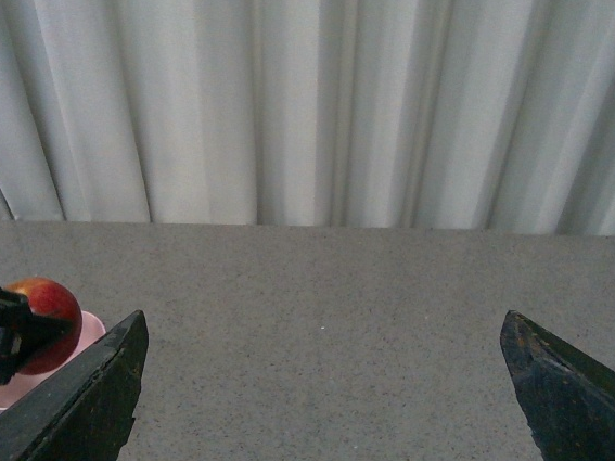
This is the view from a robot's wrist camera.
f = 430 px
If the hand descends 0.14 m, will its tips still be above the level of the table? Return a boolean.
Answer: True
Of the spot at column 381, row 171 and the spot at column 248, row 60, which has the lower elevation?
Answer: The spot at column 381, row 171
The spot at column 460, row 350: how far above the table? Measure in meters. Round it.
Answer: Approx. 0.00 m
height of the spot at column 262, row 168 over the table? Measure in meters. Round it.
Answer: Approx. 0.09 m
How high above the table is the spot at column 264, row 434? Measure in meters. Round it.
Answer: Approx. 0.00 m
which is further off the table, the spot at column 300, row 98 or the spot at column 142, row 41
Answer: The spot at column 142, row 41
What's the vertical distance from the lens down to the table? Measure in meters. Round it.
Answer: Approx. 0.36 m
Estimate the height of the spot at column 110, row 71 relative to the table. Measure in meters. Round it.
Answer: Approx. 0.25 m
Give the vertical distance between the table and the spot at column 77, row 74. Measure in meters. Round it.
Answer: Approx. 0.25 m
